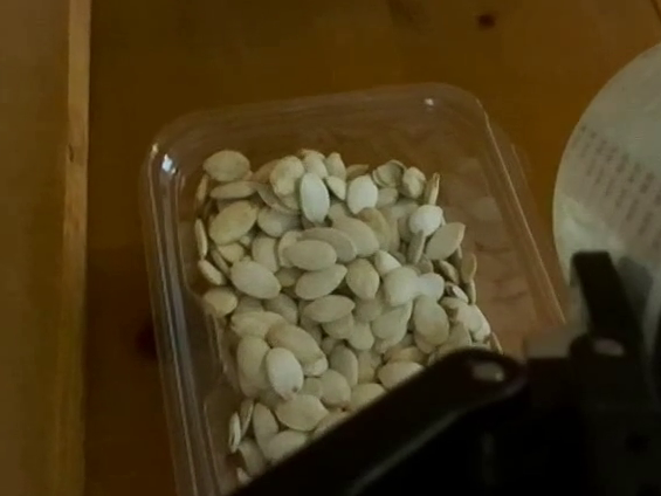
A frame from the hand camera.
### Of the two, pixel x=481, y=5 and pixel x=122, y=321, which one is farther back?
Pixel x=481, y=5.

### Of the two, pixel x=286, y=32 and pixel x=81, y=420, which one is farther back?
Pixel x=286, y=32.

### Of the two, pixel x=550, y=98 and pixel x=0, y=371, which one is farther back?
Pixel x=550, y=98.

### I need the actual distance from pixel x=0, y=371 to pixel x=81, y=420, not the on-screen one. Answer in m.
0.09 meters.

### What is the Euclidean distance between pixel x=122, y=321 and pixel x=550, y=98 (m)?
0.23 meters.

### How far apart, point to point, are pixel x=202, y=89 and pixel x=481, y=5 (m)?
0.16 meters.

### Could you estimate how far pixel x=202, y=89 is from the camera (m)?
0.44 meters.

